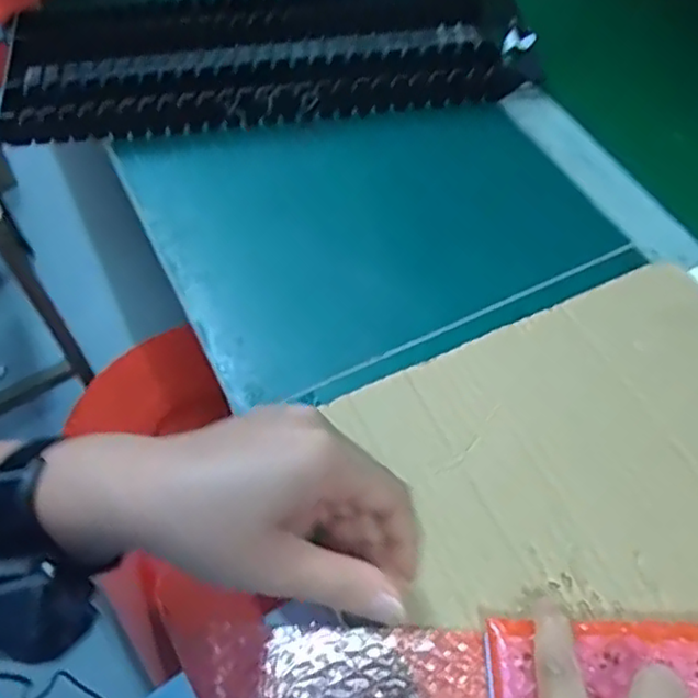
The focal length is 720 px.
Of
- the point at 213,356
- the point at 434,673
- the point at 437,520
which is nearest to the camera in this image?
the point at 434,673

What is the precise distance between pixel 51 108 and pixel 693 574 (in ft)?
1.761

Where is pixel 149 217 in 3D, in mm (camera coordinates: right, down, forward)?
(-147, -97, 528)

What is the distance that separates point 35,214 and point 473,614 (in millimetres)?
1527

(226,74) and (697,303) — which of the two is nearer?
(697,303)

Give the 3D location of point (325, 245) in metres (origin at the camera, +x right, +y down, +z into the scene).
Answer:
(-0.018, -0.076, 0.529)

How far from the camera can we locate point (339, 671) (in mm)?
351

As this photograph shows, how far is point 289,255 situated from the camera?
520 mm

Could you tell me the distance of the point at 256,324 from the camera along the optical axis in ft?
1.572

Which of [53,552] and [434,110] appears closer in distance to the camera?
[53,552]

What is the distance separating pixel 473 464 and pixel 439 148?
28.6 cm

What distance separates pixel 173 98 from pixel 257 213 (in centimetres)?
11.4

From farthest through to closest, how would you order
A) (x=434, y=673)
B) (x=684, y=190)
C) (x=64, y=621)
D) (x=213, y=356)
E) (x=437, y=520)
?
(x=684, y=190), (x=213, y=356), (x=437, y=520), (x=434, y=673), (x=64, y=621)

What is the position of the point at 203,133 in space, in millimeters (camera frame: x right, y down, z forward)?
(-118, -175, 581)

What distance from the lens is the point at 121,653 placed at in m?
0.633

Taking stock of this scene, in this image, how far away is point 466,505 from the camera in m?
0.405

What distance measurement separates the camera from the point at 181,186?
1.819 feet

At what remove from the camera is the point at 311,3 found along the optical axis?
0.636 m

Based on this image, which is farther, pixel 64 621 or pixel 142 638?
pixel 142 638

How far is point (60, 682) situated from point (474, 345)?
0.474m

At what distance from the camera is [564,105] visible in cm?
59.8

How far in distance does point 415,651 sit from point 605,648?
0.091 metres

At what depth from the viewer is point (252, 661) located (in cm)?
35.2
